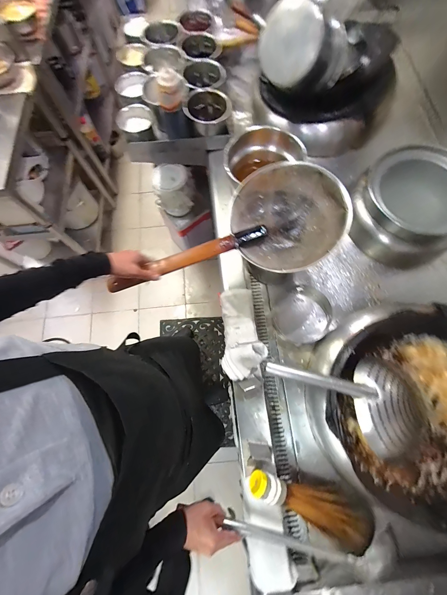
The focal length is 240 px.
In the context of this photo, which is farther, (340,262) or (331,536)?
(340,262)

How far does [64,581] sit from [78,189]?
1694 mm

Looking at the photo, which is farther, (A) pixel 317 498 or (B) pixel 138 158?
(B) pixel 138 158

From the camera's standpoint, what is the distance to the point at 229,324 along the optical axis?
0.735 m

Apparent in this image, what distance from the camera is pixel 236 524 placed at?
54.6cm

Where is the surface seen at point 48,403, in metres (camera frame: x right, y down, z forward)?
(-0.156, 0.094, 0.215)

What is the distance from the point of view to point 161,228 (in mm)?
1783

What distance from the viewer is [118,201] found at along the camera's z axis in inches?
73.46

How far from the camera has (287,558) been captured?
1.879 ft

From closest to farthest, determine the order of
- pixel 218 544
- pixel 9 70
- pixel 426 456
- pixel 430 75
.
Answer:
pixel 218 544, pixel 426 456, pixel 9 70, pixel 430 75

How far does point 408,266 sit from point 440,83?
1133 millimetres

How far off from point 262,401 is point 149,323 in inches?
41.67

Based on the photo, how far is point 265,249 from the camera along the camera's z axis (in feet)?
2.065

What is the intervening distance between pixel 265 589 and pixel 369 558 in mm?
247

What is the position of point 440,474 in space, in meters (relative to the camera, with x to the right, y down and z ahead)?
(0.476, 0.388, 0.528)

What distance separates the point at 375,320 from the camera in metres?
0.669

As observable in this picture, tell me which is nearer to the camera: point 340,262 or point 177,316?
point 340,262

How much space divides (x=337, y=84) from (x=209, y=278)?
108.7 cm

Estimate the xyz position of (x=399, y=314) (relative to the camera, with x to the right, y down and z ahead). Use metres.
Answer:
(0.478, 0.047, 0.657)

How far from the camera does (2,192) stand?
83.3cm

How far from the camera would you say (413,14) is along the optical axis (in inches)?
41.26

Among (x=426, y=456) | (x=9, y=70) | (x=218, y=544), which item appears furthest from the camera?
(x=9, y=70)

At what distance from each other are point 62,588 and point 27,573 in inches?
1.35
